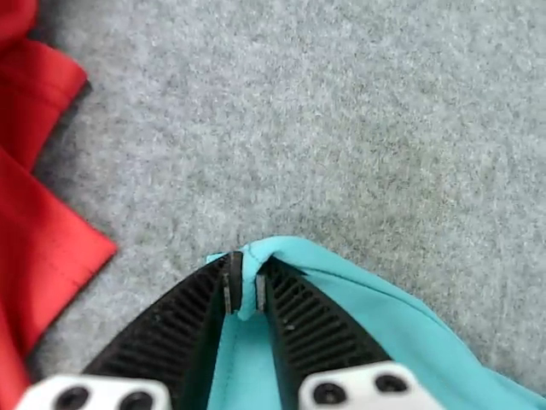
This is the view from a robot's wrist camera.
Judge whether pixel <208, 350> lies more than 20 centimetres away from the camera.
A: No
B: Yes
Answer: A
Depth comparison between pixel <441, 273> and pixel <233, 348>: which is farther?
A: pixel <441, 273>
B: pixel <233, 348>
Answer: A
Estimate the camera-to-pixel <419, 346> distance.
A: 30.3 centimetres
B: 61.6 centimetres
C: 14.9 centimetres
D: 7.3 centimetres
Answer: C
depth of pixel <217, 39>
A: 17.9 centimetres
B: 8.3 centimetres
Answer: A
